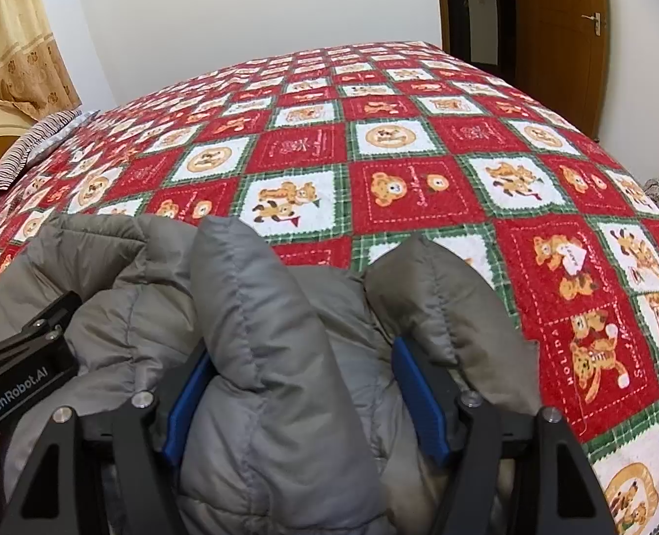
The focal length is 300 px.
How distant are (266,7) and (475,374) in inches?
80.37

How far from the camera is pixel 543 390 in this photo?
0.106 m

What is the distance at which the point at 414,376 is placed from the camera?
8.8 cm

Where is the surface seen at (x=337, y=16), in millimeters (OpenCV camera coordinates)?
(84, -1519, 1360)

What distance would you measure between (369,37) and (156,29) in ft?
4.607

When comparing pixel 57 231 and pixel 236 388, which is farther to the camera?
pixel 57 231

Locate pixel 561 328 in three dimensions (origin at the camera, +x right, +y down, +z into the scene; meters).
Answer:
(0.125, 0.033, 0.124)

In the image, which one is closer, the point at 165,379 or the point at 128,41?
the point at 165,379

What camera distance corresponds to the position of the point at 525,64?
1584 mm

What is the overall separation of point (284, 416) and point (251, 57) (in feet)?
6.680

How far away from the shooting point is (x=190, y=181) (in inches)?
10.73

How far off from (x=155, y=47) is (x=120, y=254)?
216.6 cm

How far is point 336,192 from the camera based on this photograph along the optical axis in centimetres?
22.8

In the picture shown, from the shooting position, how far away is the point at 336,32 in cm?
143.6

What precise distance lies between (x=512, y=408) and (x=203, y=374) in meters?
0.103

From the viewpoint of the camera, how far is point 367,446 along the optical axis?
79mm

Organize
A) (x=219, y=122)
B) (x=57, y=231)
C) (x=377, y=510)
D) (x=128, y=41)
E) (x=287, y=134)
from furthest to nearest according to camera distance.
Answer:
(x=128, y=41) > (x=219, y=122) > (x=287, y=134) > (x=57, y=231) > (x=377, y=510)

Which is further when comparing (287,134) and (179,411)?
(287,134)

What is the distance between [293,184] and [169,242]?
13.5 centimetres

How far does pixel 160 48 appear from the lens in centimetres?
136.9

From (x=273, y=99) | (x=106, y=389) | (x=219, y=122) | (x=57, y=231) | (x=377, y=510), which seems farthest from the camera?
(x=273, y=99)

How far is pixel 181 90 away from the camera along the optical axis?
75.9cm

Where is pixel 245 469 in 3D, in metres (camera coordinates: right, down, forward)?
(-0.022, 0.056, 0.067)
